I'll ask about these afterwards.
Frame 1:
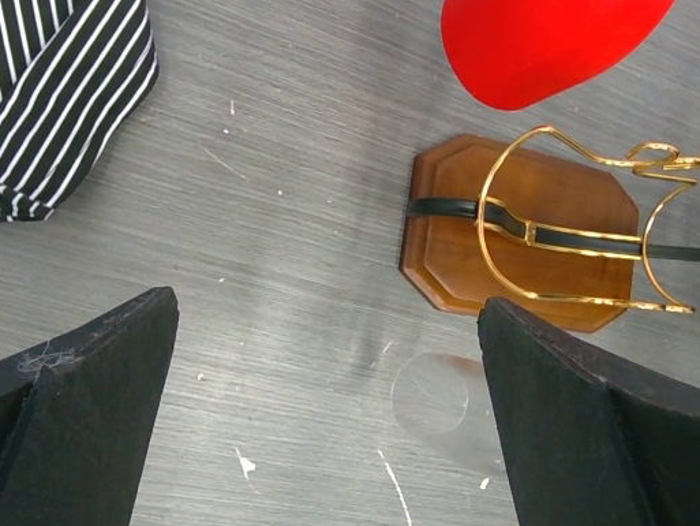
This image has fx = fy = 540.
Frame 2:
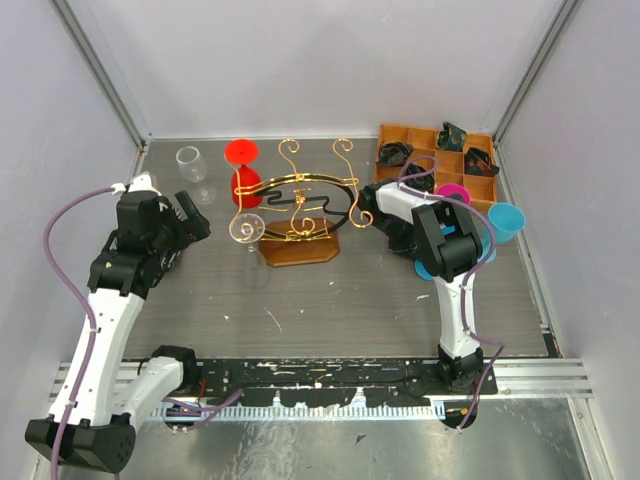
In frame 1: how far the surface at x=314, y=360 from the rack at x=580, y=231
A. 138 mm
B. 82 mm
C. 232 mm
C
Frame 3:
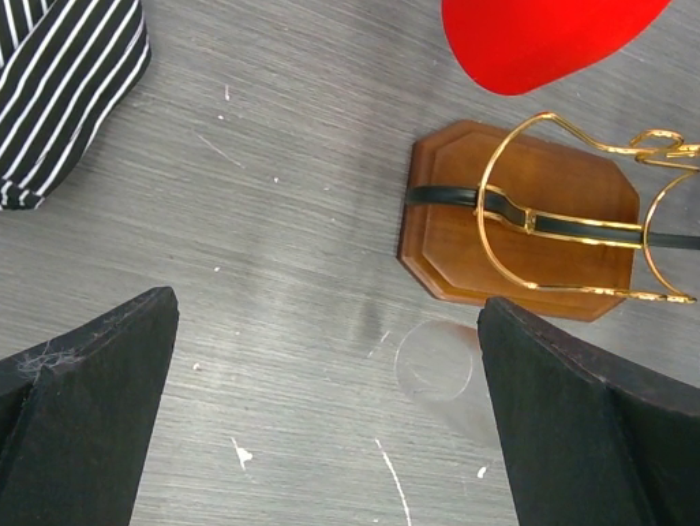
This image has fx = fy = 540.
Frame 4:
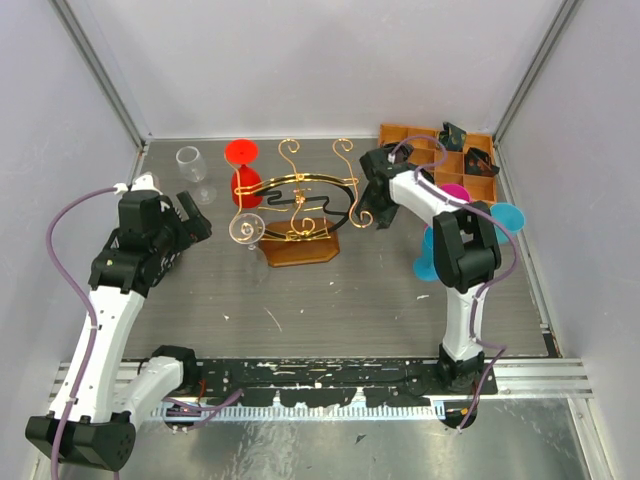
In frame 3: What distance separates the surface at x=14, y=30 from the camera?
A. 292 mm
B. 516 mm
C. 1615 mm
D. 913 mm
A
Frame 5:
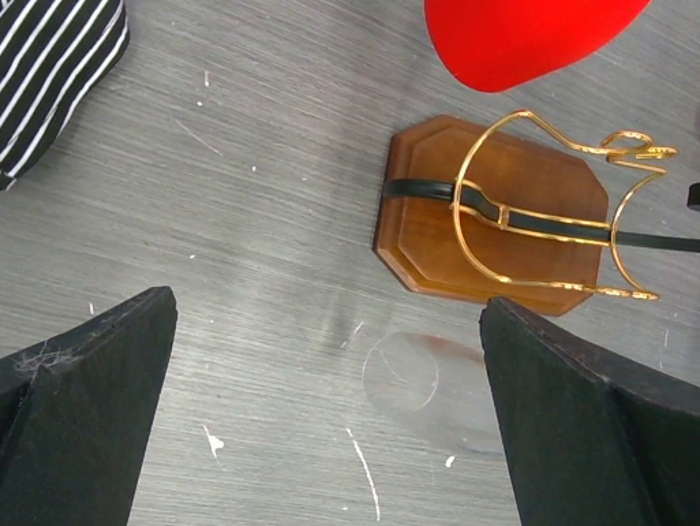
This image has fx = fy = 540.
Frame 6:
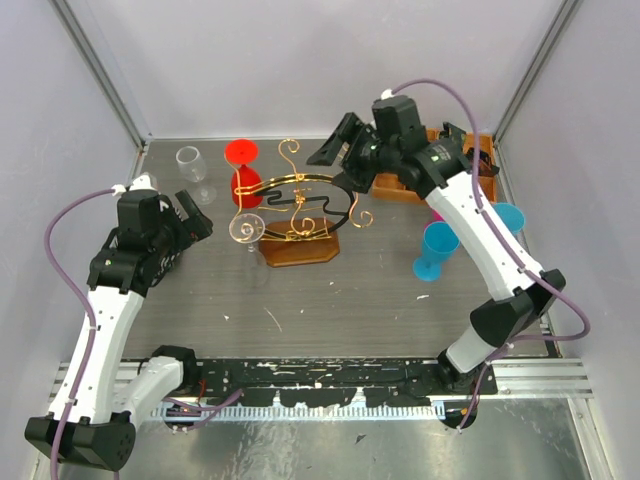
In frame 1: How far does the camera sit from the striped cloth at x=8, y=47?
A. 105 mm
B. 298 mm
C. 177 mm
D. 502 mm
B
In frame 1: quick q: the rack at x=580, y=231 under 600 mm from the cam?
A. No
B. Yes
B
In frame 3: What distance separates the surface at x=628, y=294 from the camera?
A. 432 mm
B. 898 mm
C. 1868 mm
A
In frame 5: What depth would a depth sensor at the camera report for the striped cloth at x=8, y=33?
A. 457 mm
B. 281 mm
B
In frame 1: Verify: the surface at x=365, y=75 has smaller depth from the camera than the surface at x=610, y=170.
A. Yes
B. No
A
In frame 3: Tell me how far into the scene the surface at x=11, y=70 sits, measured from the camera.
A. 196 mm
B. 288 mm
B
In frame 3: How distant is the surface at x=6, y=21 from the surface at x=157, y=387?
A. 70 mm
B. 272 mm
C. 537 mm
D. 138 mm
B
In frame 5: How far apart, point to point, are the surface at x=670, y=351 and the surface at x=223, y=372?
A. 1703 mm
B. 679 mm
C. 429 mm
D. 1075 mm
C
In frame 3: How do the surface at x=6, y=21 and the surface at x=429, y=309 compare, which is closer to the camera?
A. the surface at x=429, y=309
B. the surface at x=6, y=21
B
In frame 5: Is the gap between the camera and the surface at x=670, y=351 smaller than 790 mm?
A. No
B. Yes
B
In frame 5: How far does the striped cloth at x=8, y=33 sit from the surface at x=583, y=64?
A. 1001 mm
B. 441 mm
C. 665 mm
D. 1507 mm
B
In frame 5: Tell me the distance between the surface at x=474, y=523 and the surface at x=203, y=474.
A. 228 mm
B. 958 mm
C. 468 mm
A
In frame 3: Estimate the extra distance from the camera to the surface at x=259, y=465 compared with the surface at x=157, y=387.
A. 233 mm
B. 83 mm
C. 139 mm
A
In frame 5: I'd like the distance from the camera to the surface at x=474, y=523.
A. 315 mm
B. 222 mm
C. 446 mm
C
